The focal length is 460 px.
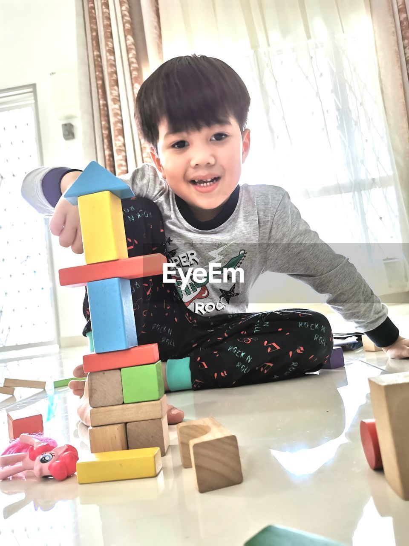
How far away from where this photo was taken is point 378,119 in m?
2.71

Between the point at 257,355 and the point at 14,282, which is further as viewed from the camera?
the point at 14,282

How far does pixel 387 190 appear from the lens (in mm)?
2693

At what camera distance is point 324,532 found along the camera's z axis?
31cm

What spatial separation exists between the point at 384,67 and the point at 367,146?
47 cm

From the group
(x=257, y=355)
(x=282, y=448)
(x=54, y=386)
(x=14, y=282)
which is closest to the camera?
(x=282, y=448)

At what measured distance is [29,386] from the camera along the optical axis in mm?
1182

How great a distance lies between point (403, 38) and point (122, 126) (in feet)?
5.64

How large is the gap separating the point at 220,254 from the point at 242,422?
485mm

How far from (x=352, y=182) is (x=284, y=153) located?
0.43m

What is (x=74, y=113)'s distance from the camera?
287cm

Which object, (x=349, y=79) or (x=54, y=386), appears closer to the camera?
(x=54, y=386)

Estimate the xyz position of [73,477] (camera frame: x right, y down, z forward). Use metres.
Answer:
(-0.14, 0.22, 0.50)

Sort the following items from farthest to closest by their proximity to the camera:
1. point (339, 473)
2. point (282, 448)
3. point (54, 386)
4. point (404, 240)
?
1. point (404, 240)
2. point (54, 386)
3. point (282, 448)
4. point (339, 473)

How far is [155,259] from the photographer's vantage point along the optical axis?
0.52m

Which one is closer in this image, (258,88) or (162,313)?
(162,313)

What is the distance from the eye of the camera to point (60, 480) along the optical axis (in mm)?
491

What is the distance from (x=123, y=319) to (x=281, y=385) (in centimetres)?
44

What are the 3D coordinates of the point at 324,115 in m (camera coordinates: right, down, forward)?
(0.71, -0.92, 2.71)

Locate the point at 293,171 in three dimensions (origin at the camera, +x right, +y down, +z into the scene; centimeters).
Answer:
(52, -59, 269)

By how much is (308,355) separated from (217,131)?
50 cm

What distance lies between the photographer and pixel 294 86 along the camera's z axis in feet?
8.94

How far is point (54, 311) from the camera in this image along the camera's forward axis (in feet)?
9.64
